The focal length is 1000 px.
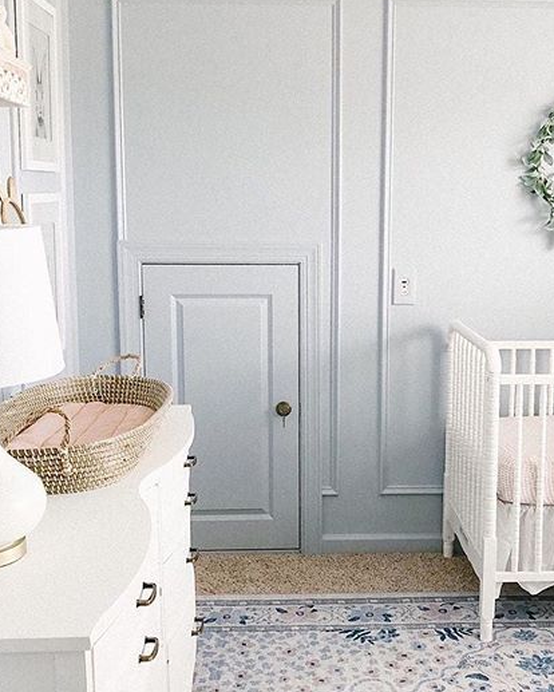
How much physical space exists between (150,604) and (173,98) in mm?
2266

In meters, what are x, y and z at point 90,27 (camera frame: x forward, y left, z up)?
(3.63, 0.67, 1.14)

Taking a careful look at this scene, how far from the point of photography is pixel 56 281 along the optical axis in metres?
3.39

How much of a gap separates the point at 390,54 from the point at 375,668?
2129 millimetres

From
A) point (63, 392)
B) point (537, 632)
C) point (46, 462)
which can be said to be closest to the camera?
point (46, 462)

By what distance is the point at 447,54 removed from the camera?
362 centimetres

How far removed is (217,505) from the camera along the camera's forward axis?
389 cm

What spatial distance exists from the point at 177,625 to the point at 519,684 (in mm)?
1078

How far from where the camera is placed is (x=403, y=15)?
3.60 metres

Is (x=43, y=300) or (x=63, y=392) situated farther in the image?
(x=63, y=392)

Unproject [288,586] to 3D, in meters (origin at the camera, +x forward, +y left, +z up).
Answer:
(3.58, -0.04, -0.87)

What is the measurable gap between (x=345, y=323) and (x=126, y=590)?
2.25m

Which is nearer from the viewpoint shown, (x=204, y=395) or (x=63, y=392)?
(x=63, y=392)

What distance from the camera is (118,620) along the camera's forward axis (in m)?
1.64

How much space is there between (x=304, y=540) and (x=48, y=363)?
7.85 feet

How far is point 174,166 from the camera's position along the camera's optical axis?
3695 mm

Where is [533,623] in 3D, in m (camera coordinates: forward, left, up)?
(3.24, -0.85, -0.91)

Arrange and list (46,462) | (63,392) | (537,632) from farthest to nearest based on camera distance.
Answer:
(537,632)
(63,392)
(46,462)

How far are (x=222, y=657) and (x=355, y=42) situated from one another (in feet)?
7.15

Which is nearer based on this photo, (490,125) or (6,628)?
(6,628)

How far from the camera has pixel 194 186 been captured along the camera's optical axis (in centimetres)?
370

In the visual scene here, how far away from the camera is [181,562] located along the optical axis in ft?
8.15

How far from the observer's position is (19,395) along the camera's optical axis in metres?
2.52
